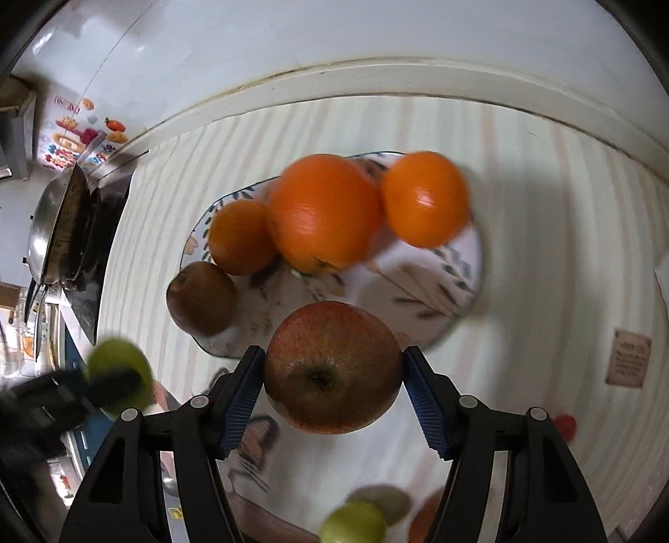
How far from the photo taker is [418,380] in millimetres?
91

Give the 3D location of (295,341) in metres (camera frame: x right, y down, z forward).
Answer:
(-0.015, 0.023, 0.101)

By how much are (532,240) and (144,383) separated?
11.17 inches

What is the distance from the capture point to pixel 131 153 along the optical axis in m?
0.43

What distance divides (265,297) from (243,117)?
0.27 meters

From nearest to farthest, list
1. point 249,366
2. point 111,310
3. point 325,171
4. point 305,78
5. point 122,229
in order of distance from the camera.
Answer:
1. point 249,366
2. point 325,171
3. point 305,78
4. point 111,310
5. point 122,229

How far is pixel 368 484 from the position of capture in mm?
170

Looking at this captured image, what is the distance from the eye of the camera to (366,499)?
0.17m

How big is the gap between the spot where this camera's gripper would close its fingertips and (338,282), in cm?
8.2

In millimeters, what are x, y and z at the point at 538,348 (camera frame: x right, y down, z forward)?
(155, 49, 145)

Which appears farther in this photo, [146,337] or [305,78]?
[146,337]

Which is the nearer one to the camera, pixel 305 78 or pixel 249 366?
pixel 249 366

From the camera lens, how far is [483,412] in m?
0.07

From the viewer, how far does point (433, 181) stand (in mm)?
129

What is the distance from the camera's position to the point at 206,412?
0.220 ft

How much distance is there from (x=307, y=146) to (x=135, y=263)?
334mm

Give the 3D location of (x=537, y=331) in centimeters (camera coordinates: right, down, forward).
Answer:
(15.3, 3.6, 14.8)

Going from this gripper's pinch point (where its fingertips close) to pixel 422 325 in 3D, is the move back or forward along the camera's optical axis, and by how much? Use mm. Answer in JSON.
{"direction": "forward", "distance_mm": 35}

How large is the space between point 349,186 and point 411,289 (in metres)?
0.09

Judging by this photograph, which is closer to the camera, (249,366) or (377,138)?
(249,366)

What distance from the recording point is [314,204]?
5.47 inches

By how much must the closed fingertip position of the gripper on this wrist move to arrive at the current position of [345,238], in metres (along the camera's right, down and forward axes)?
(0.006, -0.063, 0.017)

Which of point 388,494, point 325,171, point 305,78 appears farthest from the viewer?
point 305,78

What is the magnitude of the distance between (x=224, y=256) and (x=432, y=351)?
0.567ft

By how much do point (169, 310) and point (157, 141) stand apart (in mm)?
439

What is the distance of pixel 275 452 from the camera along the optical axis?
0.665 feet

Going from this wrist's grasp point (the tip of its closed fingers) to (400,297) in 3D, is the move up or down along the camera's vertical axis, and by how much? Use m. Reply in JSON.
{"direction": "up", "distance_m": 0.027}
